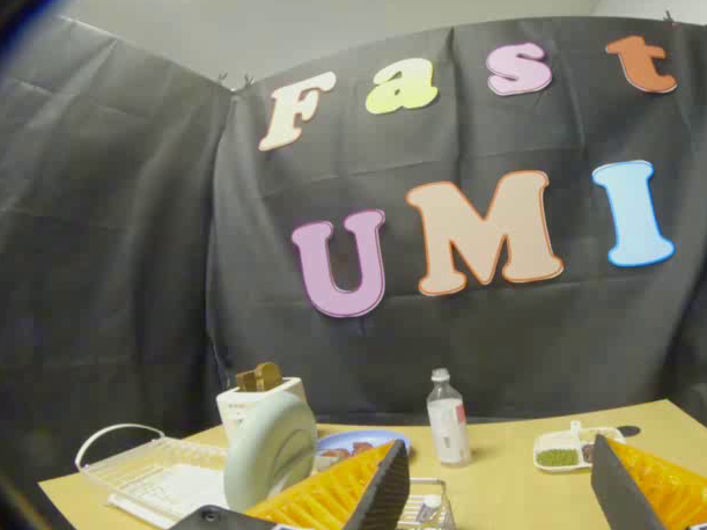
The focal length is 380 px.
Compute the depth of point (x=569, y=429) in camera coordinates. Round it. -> About 0.5 m.
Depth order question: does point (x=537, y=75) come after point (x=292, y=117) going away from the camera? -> No.
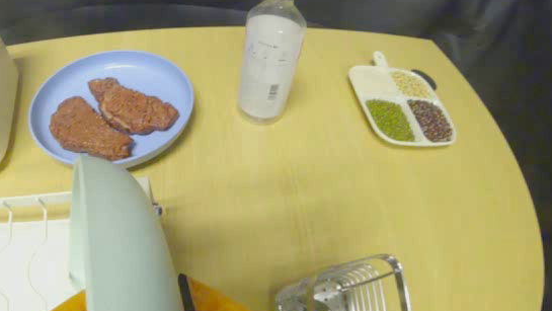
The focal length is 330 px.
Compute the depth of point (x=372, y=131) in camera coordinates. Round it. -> About 0.4 m.
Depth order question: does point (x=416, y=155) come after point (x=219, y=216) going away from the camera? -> Yes.
